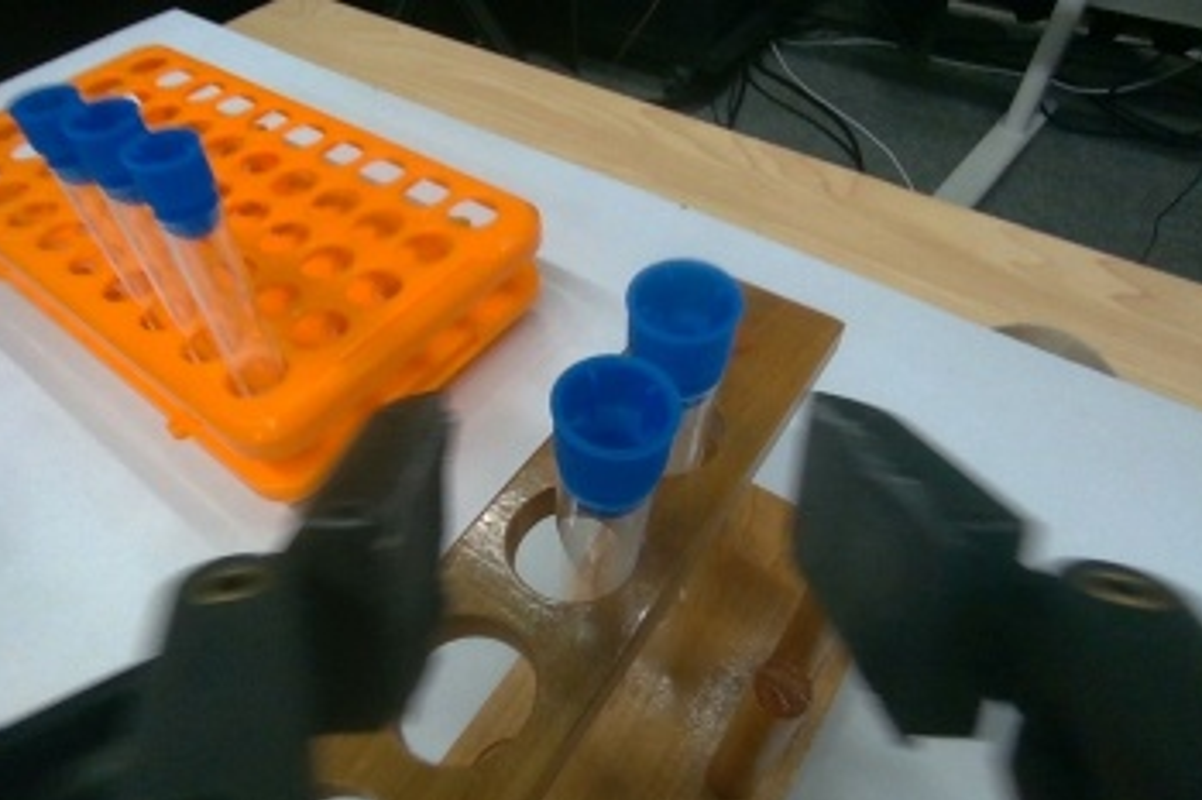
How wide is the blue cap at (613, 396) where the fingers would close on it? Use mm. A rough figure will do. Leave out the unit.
15
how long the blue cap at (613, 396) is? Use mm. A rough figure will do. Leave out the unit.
21
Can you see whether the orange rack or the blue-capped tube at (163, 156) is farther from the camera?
orange rack
